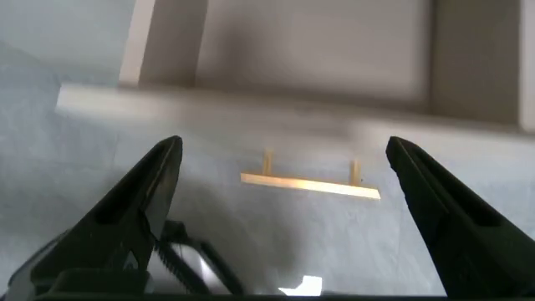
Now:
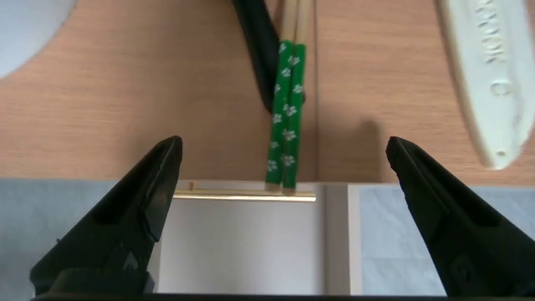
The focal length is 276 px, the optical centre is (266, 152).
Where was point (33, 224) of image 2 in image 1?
[47, 126]
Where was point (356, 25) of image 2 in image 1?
out of view
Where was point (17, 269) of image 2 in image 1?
[26, 172]
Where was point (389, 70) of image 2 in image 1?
out of view
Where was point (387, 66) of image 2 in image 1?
out of view
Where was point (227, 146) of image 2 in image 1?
out of view
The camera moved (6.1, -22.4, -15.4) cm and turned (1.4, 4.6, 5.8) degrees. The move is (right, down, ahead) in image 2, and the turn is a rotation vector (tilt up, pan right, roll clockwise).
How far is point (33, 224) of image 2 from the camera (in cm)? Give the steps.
In image 1: (47, 126)
Lens distortion: small
With the camera's turn undone = (47, 126) rotated by (-1.4, -4.6, -5.8) degrees = (7, 156)
Parallax in y = 156 − 224 = -68 px
Pixels from centre = 156 − 152 = 4 px
Depth = (focal length × move down − pixels from centre × move ahead) ÷ parallax = (276 × (-22.4) − 4 × (-15.4)) ÷ (-68) = (-6182.4 − (-61.6)) ÷ (-68) = -6120.8 ÷ (-68) = 90.0 cm
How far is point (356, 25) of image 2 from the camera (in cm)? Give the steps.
In image 1: out of view, so can't triangulate
Depth ≈ 17.8 cm
